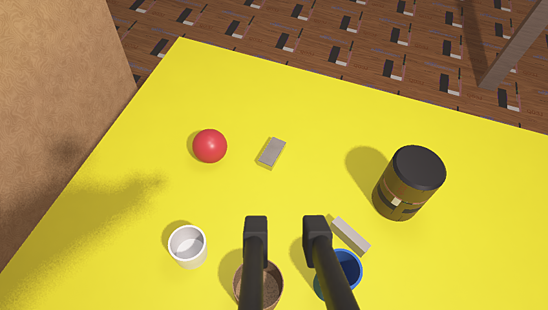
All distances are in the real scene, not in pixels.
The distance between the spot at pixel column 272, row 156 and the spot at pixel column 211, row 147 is 103 mm.
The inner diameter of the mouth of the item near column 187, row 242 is 44 mm.
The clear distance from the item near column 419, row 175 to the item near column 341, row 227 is 61 mm.
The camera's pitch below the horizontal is 56 deg.
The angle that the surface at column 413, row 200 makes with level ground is 90 deg.
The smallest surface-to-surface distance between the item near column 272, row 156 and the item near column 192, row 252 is 154 mm.
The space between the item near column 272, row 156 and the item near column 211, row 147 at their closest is 53 mm.
